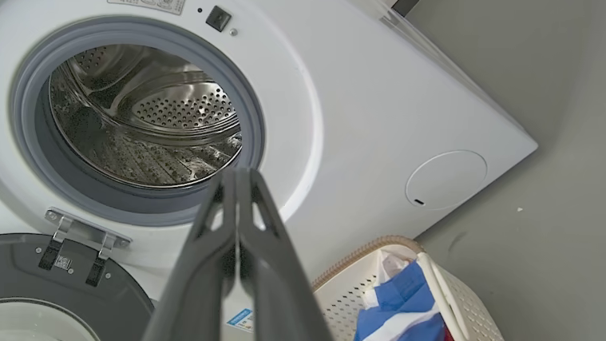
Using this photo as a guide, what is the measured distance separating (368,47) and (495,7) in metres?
0.500

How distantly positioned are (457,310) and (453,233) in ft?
0.792

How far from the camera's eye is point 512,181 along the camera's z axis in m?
0.635

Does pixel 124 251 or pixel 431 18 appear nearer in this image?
pixel 124 251

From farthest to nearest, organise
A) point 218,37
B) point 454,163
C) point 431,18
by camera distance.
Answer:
1. point 431,18
2. point 454,163
3. point 218,37

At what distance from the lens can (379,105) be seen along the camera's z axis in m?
0.503

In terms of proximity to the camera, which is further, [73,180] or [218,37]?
[73,180]

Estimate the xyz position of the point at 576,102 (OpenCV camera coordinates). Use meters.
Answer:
(0.377, -0.096, 0.612)

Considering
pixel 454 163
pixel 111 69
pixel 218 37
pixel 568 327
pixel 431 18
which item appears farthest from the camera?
pixel 431 18

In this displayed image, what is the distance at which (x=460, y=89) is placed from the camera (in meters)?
0.507

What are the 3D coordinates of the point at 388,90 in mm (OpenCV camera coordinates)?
(99, -96, 491)

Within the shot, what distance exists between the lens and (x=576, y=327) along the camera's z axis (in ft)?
1.633

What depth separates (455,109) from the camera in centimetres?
52.7

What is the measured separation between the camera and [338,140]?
528mm

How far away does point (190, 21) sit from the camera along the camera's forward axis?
1.372ft

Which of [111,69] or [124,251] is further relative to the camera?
[111,69]

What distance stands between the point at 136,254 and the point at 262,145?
30.8 centimetres

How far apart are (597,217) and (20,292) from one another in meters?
0.762

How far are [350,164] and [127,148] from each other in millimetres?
566

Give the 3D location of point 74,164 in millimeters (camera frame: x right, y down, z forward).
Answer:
(-356, -8, 566)

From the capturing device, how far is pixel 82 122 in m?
0.778

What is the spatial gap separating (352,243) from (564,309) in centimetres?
27.6

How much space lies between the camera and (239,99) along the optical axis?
486mm
